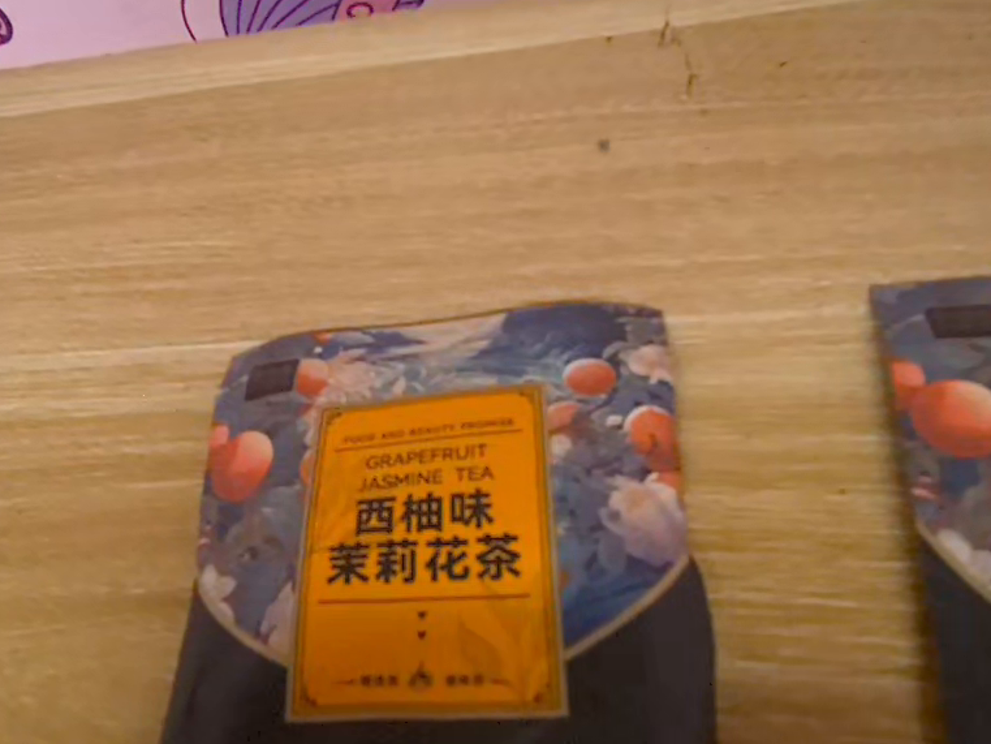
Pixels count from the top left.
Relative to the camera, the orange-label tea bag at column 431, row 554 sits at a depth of 0.131 m.
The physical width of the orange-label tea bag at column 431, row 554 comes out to 0.038 m.
